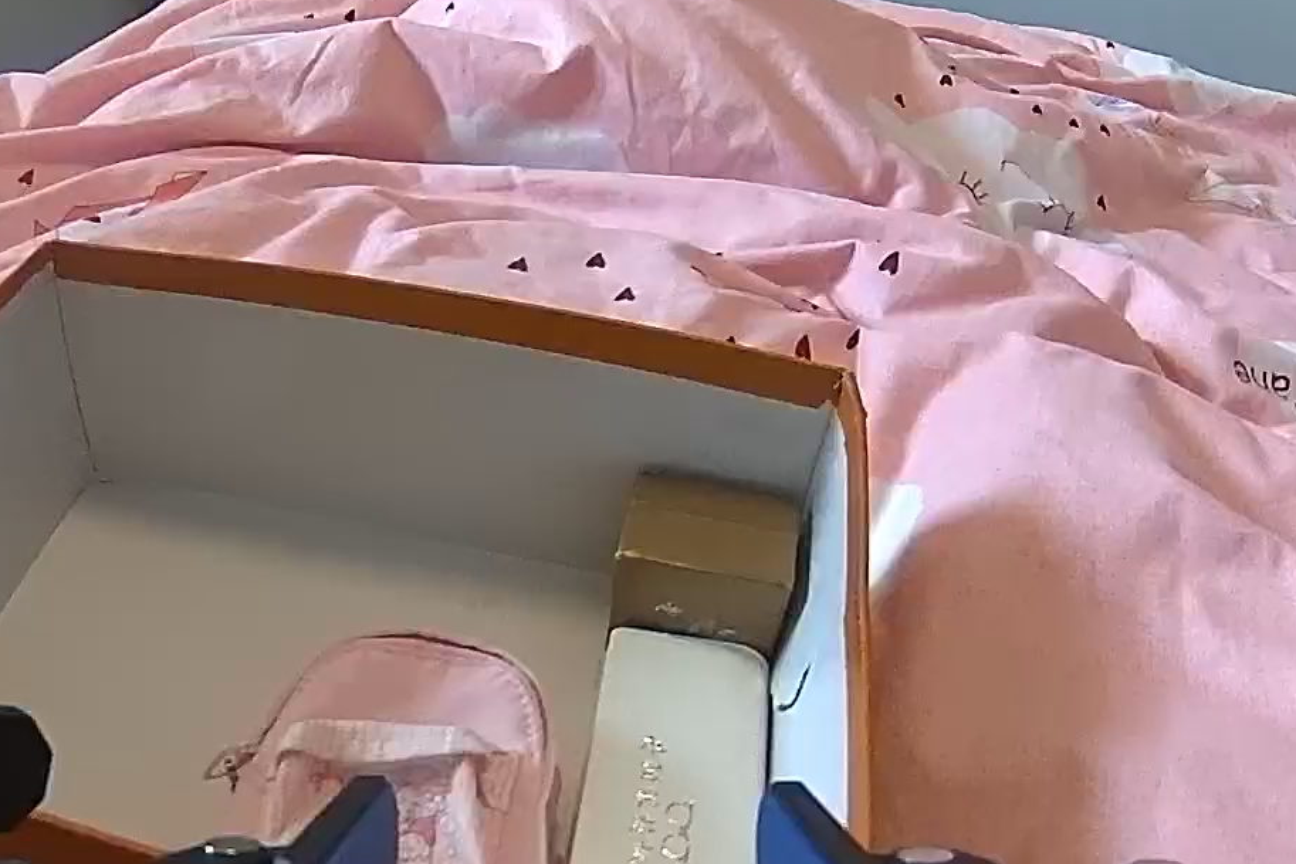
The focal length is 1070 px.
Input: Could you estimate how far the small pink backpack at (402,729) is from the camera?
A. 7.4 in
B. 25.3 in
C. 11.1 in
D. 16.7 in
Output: C. 11.1 in
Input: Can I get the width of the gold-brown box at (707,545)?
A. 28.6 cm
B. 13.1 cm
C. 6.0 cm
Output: C. 6.0 cm
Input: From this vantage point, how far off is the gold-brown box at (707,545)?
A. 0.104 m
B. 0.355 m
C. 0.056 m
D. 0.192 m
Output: B. 0.355 m
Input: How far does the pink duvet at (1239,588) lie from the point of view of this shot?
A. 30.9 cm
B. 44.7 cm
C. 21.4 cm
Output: A. 30.9 cm
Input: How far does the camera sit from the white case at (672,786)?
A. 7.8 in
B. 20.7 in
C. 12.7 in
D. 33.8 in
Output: C. 12.7 in
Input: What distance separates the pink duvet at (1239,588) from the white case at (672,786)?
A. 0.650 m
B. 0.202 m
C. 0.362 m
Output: B. 0.202 m
